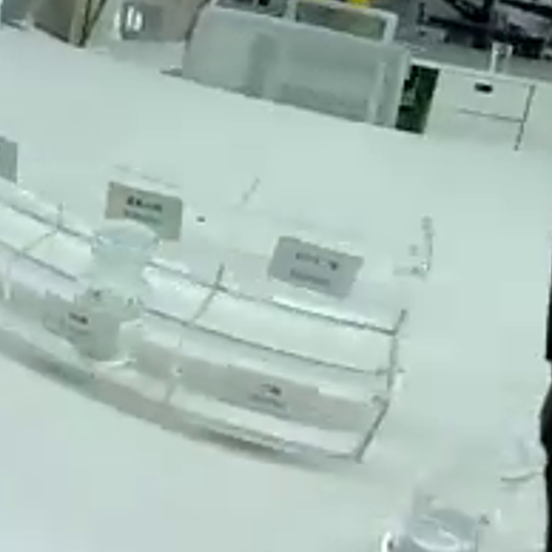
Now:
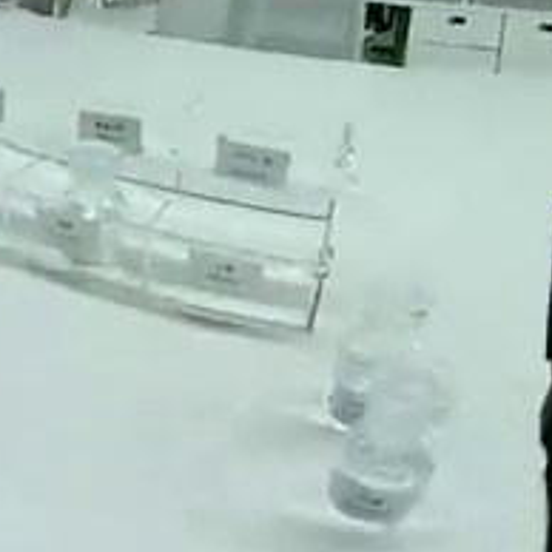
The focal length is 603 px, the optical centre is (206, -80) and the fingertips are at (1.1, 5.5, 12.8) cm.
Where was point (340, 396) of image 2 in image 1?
[404, 548]
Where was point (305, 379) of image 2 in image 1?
[354, 517]
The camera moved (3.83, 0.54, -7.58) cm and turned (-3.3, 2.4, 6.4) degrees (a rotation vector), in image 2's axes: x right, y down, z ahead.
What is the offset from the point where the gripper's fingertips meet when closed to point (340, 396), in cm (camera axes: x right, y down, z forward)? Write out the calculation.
In image 1: (404, 548)
Lens distortion: too large to triangulate
Depth by eye ≈ 23.0 cm
Right of the camera ≈ 6.8 cm
Down from the camera ≈ 24.3 cm
From the fingertips = (right, down, depth) − fingertips = (6.8, 24.3, 23.0) − (1.1, 5.5, 12.8) = (5.7, 18.8, 10.2) cm
Would closing now pinch that exact spot? no
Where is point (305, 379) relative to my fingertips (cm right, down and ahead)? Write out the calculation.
In image 1: (354, 517)
Lens distortion: too large to triangulate
Depth by eye ≈ 27.2 cm
Right of the camera ≈ 5.8 cm
Down from the camera ≈ 26.8 cm
From the fingertips = (right, down, depth) − fingertips = (5.8, 26.8, 27.2) − (1.1, 5.5, 12.8) = (4.7, 21.3, 14.4) cm
Would closing now pinch that exact spot? no
